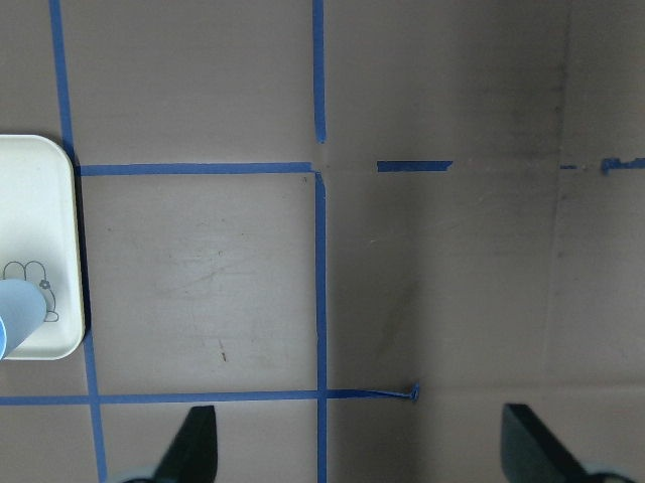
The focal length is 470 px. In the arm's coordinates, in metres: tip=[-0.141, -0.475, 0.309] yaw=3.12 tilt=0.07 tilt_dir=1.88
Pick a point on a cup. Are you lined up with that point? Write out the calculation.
Cup: pixel (23, 306)
Where the gripper would land: (330, 246)
Error right in the picture ~ -0.284 m
Error up in the picture ~ -0.045 m
Picture right, in the arm's axes = (cos(yaw), sin(yaw)) = (cos(3.12), sin(3.12)) = (-1.000, 0.022)
Picture up, in the arm's axes = (-sin(yaw), cos(yaw)) = (-0.022, -1.000)
Move = error right * picture right + error up * picture up = -0.284 * (-1.000, 0.022) + (-0.045) * (-0.022, -1.000) = (0.285, 0.039) m
Target = tip + move = (-0.141, -0.475) + (0.285, 0.039) = (0.144, -0.436) m
Distance to move = sqrt(0.285**2 + 0.039**2) = 0.288 m
Lined up (within 0.02 m)? 0.288 >= 0.02, so no
